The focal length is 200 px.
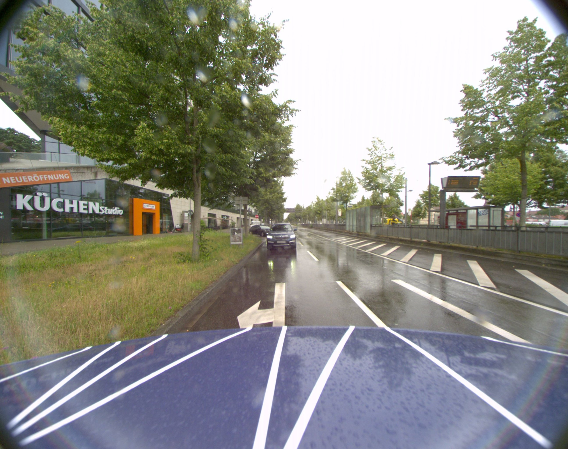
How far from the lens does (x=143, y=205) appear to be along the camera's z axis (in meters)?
22.4

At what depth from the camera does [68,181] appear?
1510 cm

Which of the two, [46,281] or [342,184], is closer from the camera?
[46,281]

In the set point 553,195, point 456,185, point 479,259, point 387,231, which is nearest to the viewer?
point 479,259

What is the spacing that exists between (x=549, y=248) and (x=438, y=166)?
6579mm

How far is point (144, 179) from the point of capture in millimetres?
7850

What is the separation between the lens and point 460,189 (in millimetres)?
10191

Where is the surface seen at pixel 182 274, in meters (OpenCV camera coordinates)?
(-2.72, 1.28, 5.32)

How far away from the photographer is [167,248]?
10242 millimetres

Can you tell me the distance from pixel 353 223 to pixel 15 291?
77.2 ft

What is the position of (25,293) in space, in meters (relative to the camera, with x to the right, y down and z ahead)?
(-5.33, 1.37, 4.10)

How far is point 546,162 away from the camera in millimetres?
24463

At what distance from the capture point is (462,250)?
888 cm

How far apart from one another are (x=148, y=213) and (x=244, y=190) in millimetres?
13605

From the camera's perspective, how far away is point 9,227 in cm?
1202

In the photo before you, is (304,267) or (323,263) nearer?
(304,267)

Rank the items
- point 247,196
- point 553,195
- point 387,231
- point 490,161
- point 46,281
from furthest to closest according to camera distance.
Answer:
1. point 553,195
2. point 247,196
3. point 387,231
4. point 490,161
5. point 46,281

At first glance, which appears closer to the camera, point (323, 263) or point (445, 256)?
point (323, 263)

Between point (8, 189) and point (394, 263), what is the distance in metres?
21.6

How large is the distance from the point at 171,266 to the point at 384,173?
16.5 meters

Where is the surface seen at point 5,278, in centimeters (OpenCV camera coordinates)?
(-690, 128, 492)

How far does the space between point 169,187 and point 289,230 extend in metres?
8.46

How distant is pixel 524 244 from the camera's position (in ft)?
22.1
